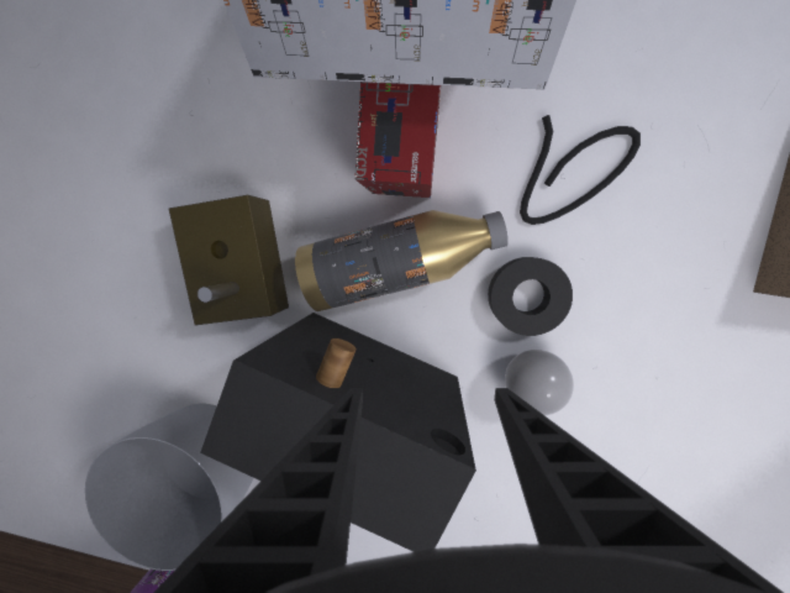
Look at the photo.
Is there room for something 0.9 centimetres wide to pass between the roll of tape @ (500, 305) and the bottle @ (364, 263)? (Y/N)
Y.

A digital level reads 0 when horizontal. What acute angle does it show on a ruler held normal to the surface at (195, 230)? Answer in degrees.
90°.

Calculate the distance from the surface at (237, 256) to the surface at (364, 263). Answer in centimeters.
11.8 centimetres.

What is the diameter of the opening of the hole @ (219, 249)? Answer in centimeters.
1.6 centimetres.

